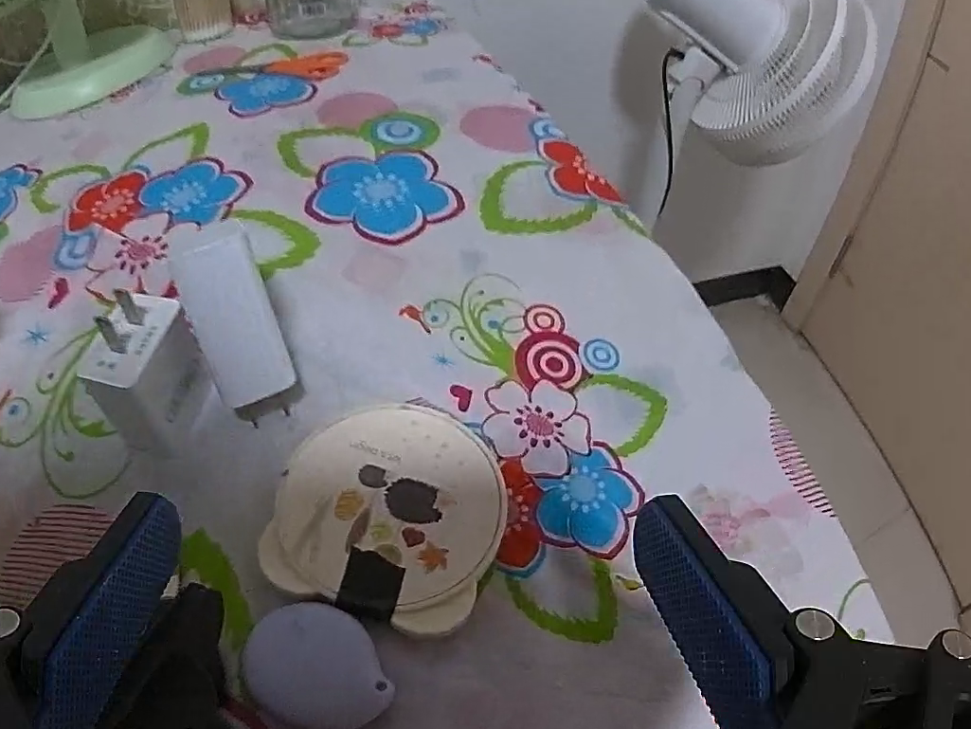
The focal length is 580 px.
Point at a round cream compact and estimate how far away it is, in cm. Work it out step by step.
Position in the image: (386, 518)
Edge pixels: (283, 475), (498, 548)
Apparent size = √((498 - 283)² + (548 - 475)²) = 227 px
Real size ≈ 7.3 cm
Depth = focal length × real size / apparent size = 580 × 7.3 / 227 = 18.7 cm
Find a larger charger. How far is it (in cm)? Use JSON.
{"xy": [242, 330], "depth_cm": 18.8}
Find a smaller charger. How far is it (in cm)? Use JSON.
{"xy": [144, 385], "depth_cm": 17.6}
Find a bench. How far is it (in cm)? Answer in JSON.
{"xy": [599, 343], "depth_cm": 22.9}
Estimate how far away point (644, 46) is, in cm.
68.9
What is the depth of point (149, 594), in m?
0.09
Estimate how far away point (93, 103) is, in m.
0.42
